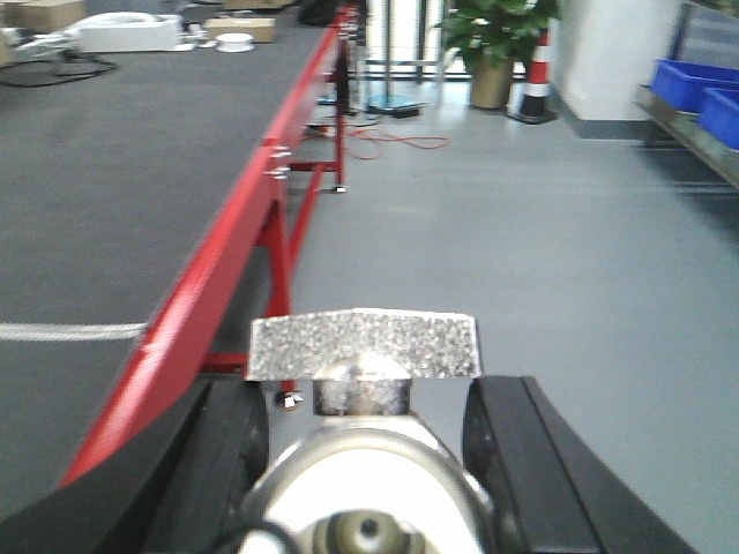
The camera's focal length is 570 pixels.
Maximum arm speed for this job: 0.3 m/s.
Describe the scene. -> The view looks down a grey floor, with a dark surface edged by a red metal frame on the left. A potted plant and a traffic cone stand in the background, and blue bins sit on a shelf at the right. Black gripper parts and a shiny metallic piece fill the bottom of the view.
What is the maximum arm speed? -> The maximum arm speed is 0.3 m/s.
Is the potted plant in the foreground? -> No, the potted plant is in the background.
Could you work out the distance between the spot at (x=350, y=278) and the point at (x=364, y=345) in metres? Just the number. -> 1.9
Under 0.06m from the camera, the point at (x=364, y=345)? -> No
